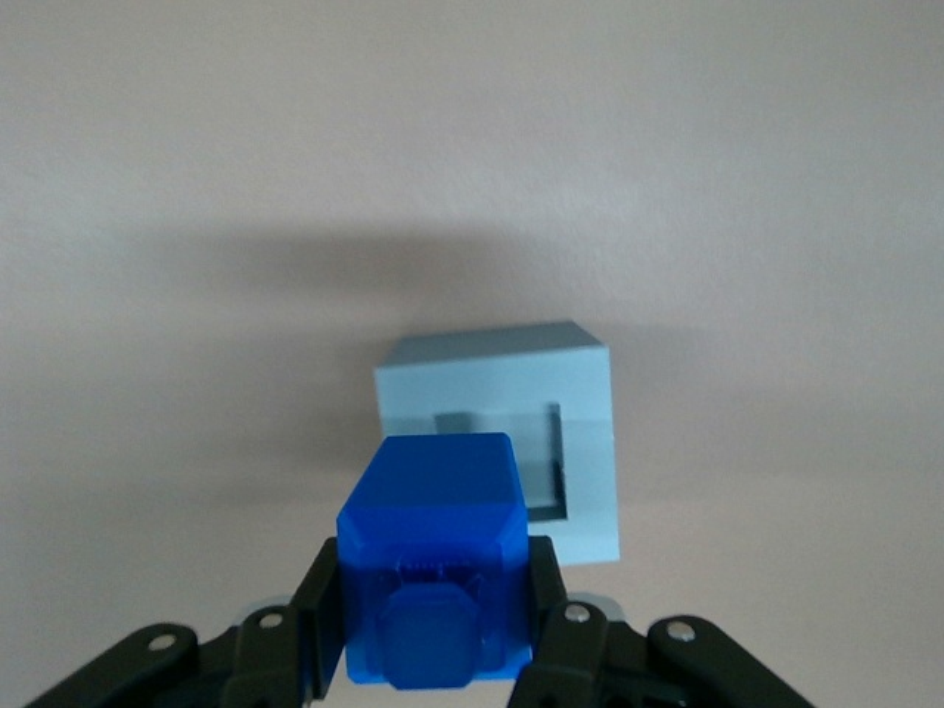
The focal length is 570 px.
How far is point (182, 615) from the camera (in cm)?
31.3
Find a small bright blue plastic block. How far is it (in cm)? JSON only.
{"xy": [434, 516], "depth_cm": 14.1}
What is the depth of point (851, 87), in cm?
26.8
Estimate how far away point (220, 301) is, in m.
0.286
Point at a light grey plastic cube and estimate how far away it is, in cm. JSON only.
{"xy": [533, 382], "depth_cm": 22.0}
